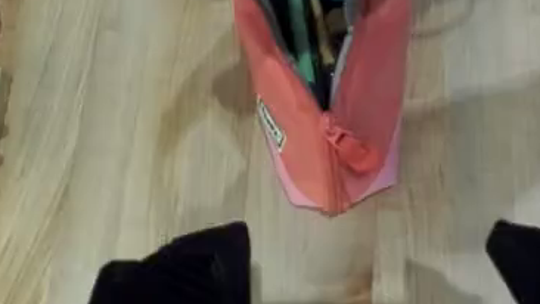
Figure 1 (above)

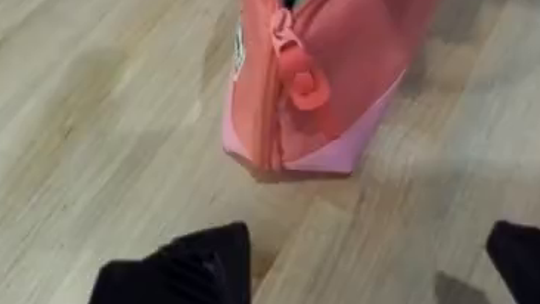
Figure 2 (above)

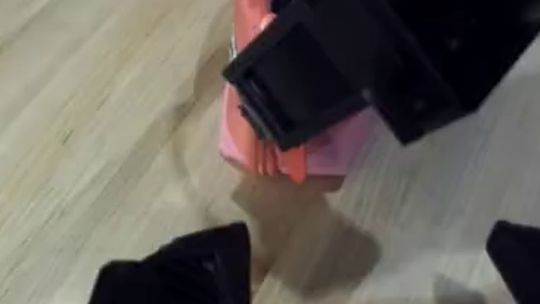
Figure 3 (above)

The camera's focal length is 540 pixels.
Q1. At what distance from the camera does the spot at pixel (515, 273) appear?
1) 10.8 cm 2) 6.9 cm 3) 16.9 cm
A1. 3) 16.9 cm

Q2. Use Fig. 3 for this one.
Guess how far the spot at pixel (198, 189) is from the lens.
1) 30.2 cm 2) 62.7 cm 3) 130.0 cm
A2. 1) 30.2 cm

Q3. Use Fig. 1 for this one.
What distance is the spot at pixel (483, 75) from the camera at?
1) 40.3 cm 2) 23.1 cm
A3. 1) 40.3 cm

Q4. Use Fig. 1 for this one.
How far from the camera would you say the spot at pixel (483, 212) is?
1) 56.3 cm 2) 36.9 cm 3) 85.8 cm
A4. 2) 36.9 cm

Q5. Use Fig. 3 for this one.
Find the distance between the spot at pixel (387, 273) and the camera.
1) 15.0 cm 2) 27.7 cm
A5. 2) 27.7 cm

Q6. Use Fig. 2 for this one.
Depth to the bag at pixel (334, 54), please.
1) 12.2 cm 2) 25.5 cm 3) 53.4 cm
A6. 2) 25.5 cm

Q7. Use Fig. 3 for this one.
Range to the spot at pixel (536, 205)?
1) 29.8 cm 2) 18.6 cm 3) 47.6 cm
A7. 1) 29.8 cm

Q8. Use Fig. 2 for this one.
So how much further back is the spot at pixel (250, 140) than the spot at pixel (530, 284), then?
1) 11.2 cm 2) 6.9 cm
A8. 1) 11.2 cm

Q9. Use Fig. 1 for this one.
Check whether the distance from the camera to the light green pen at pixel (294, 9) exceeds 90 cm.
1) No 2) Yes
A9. 1) No

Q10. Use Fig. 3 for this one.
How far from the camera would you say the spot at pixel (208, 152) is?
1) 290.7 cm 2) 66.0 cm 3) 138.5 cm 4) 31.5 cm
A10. 4) 31.5 cm

